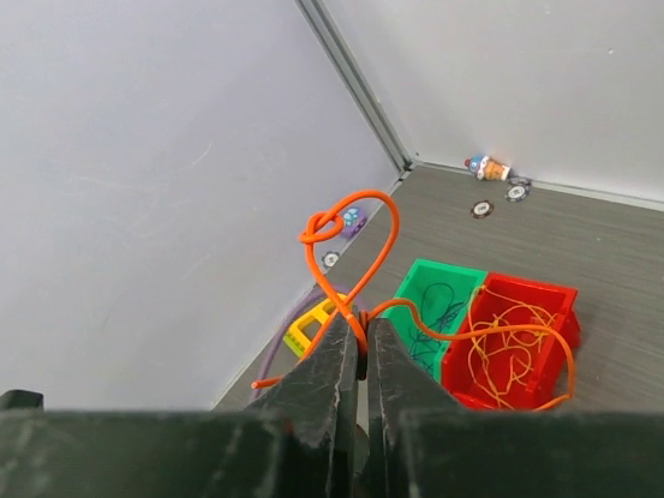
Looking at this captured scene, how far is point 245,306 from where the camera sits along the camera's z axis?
3.213 ft

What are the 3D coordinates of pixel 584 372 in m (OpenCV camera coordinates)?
(0.305, 0.149, 0.598)

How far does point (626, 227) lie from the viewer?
694mm

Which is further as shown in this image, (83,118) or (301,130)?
(301,130)

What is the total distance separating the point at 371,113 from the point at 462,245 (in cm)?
34.4

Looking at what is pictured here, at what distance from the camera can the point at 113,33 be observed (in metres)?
0.74

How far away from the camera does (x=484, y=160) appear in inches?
35.19

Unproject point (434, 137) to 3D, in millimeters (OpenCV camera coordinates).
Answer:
(194, -210, 973)

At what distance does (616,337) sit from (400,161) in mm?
605

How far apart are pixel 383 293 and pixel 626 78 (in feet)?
1.55

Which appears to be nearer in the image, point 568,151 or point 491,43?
point 491,43

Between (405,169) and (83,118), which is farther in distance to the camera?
(405,169)

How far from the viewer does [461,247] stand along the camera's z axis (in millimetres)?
838

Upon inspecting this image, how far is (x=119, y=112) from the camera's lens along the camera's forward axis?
0.77 metres

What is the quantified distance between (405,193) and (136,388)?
1.949 ft

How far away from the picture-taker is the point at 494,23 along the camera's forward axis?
26.65 inches

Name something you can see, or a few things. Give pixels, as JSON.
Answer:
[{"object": "orange cable", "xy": [386, 234]}]

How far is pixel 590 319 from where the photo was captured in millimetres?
637
